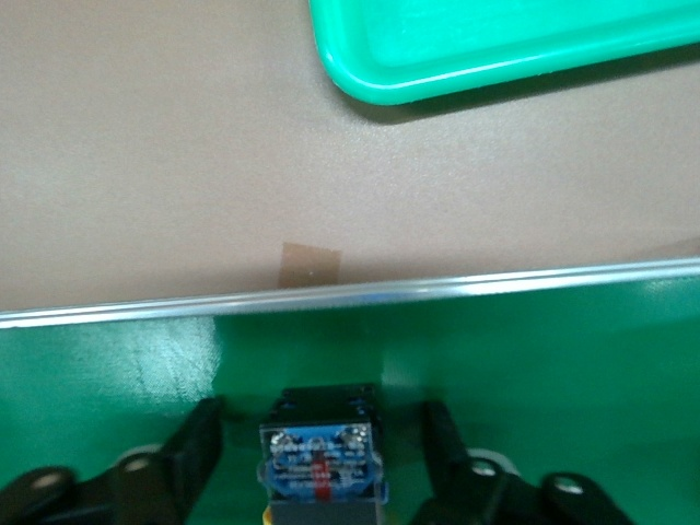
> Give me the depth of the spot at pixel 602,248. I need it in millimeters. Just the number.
199
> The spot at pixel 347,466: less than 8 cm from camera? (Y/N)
N
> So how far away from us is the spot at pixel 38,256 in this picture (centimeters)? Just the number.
22.2
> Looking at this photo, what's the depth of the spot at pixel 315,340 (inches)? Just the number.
5.5
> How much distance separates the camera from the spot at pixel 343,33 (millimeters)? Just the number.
177
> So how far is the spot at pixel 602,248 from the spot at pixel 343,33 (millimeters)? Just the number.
153
